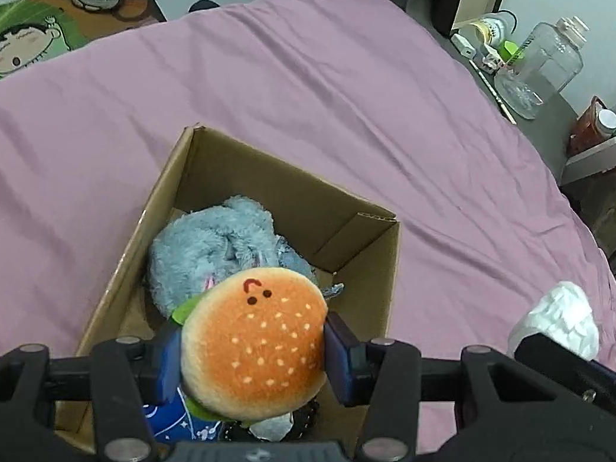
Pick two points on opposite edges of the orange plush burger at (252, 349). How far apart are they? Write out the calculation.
Actual size ≈ 4.6 cm
Opposite edges: (250, 424), (256, 268)
Size in the image = √((256 − 250)² + (424 − 268)²) = 156 px
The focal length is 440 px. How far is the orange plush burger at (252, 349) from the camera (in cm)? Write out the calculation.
Distance = focal length × actual size / size in the image = 440 × 4.6 / 156 = 13.0 cm
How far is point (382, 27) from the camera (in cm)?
55.7
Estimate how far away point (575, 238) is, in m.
0.489
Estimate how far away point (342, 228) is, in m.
0.292
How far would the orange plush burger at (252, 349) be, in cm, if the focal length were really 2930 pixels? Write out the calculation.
Distance = focal length × actual size / size in the image = 2930 × 4.6 / 156 = 86.4 cm
